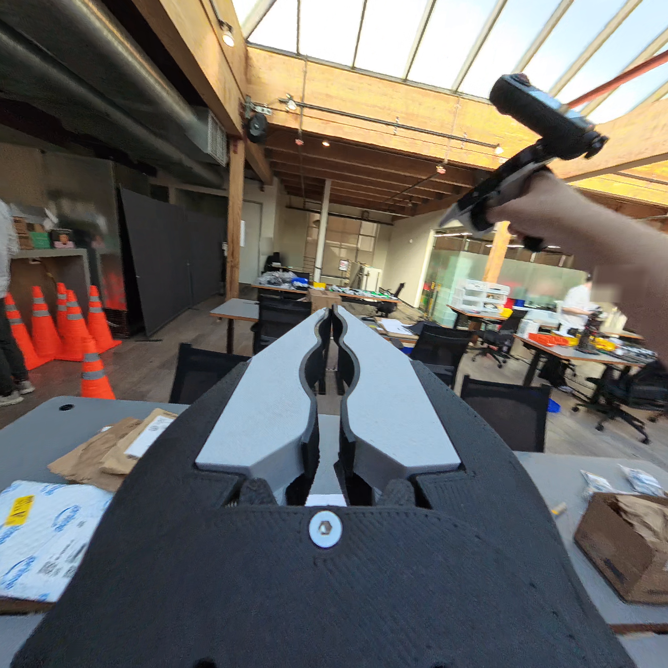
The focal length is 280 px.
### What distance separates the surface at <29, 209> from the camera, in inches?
104.9 in

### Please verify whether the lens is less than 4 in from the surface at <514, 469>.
Yep

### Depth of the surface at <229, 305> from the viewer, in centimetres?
293.8 cm

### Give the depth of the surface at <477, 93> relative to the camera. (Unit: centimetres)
464.4 cm

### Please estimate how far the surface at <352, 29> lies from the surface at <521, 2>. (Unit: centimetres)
213.2 cm

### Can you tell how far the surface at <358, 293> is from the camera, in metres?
4.614 m

